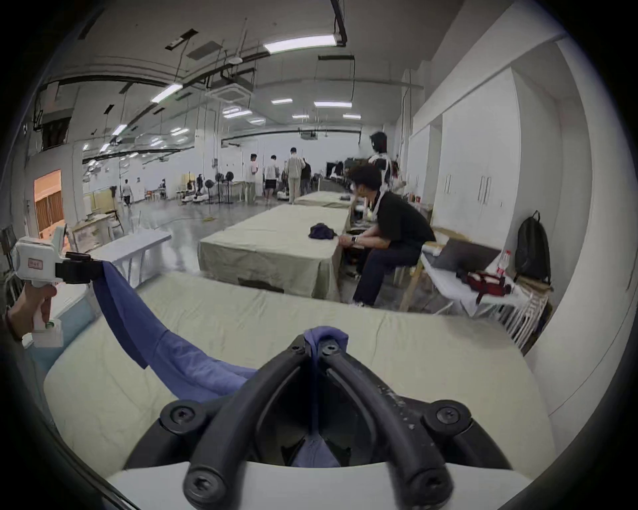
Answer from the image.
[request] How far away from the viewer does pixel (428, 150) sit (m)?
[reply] 2.780 m
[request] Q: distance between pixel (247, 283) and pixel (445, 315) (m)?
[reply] 1.351 m
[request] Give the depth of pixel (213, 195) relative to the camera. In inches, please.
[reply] 243.6 in
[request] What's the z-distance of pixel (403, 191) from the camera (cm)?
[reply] 405.1 cm
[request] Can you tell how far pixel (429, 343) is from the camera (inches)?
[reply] 23.1 in
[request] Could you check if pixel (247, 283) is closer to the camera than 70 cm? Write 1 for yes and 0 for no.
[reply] 0
